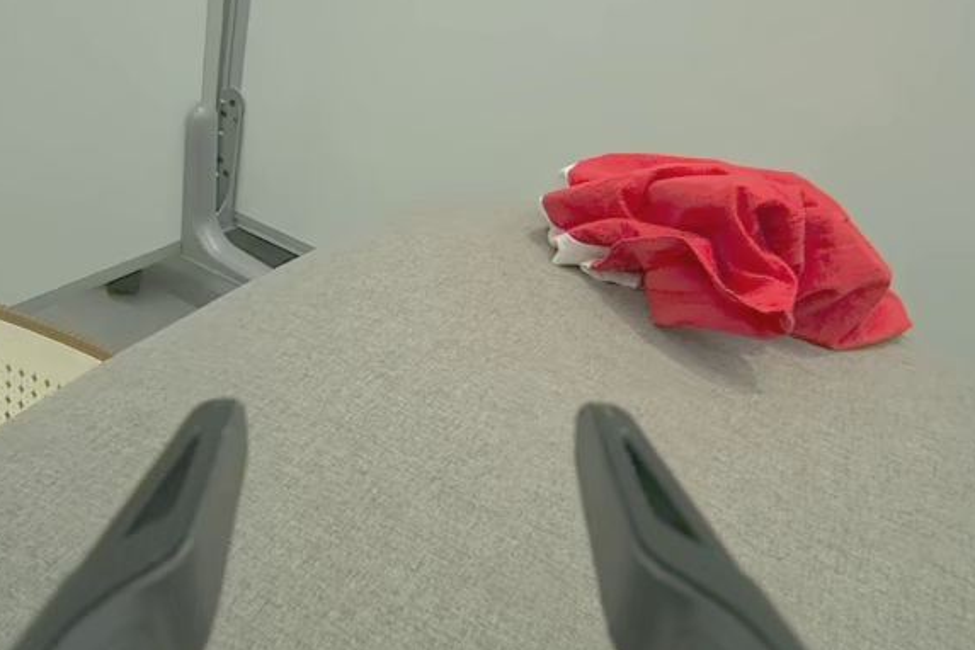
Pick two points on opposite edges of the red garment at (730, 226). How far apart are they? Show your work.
True size ≈ 7.6 cm
Edge pixels: (717, 329), (739, 167)
Size in the image = √((739 − 717)² + (329 − 167)²) = 163 px
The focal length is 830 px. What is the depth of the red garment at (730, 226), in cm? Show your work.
Distance = focal length × true size ÷ size in the image = 830 × 7.6 ÷ 163 = 38.7 cm
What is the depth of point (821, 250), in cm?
40.0
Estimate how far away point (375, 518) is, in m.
0.284
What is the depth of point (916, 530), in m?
0.318
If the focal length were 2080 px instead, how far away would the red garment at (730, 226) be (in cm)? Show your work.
Distance = focal length × true size ÷ size in the image = 2080 × 7.6 ÷ 163 = 97.0 cm
